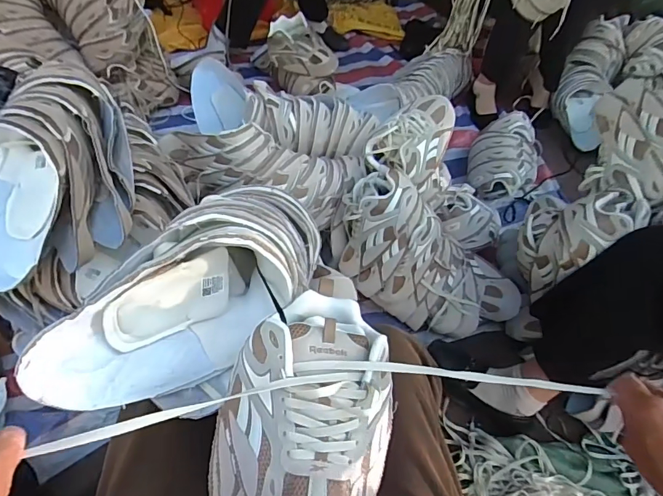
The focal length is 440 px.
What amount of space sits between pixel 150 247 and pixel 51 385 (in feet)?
0.458

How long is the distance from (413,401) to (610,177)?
0.623m

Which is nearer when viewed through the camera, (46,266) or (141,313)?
(141,313)

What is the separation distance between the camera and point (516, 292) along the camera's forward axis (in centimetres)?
93.6

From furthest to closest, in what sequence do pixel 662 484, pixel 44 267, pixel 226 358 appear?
pixel 44 267, pixel 226 358, pixel 662 484

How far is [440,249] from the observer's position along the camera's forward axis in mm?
963

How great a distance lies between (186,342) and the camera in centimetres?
46.1

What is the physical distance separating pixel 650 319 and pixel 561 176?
0.779 meters

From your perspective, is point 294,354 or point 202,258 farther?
point 202,258

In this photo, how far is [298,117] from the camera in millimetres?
1039

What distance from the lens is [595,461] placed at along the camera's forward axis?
0.801 m

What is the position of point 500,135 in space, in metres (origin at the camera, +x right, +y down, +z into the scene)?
(0.471, -0.311, 1.245)

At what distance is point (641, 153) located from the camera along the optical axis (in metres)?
0.786

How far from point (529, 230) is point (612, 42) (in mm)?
957

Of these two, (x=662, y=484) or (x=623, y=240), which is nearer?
(x=662, y=484)

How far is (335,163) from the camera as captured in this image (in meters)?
0.974

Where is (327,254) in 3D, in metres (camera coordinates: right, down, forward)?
(-0.011, 0.019, 1.094)

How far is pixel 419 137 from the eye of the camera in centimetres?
95.0

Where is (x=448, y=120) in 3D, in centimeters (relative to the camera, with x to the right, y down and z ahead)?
(25.6, -27.7, 98.1)

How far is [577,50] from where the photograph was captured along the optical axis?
1.455 metres

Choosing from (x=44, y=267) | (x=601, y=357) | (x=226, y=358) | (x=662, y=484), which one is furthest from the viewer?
(x=601, y=357)

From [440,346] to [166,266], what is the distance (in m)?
0.736

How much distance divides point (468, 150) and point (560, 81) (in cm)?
39.8
